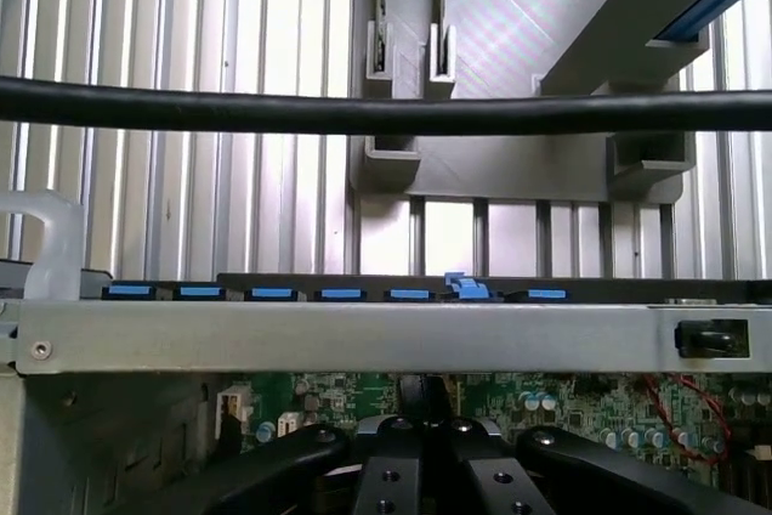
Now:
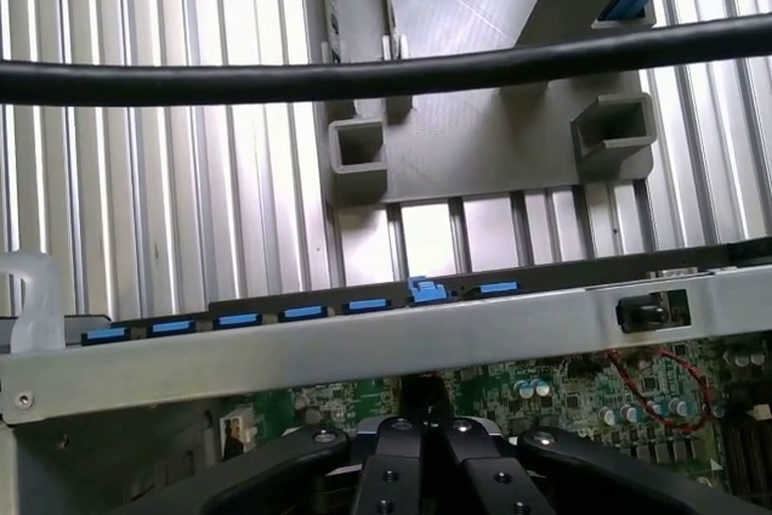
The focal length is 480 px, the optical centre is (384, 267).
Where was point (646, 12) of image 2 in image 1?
[700, 37]
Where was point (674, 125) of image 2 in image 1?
[706, 154]
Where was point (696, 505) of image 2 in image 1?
on the gripper
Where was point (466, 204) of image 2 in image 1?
[491, 207]
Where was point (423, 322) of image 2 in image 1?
[475, 320]
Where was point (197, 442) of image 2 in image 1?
[191, 415]
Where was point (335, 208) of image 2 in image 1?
[358, 192]
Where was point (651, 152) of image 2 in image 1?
[681, 178]
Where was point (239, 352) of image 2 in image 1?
[278, 328]
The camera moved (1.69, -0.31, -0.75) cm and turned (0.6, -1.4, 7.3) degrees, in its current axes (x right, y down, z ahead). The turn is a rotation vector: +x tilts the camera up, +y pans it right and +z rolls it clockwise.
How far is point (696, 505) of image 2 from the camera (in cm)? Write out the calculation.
Same point in image 1: it moves with the camera, so can't triangulate
Depth by eye ≈ 7.8 cm
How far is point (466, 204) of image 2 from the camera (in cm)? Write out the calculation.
Same point in image 1: (491, 207)
Lens distortion: small
Corrected for the turn = (491, 207) rotated by (-0.6, 1.4, -7.3) degrees = (495, 198)
Parallax in x = 495 - 466 = 29 px
Pixels from centre = 495 - 384 = 111 px
Depth = (focal length * move right - pixels from centre * move ahead) / parallax = (480 * 1.69 - 111 * (-0.75)) / 29 = (811.2 - (-83.25)) / 29 = 894.45 / 29 = 30.8 cm
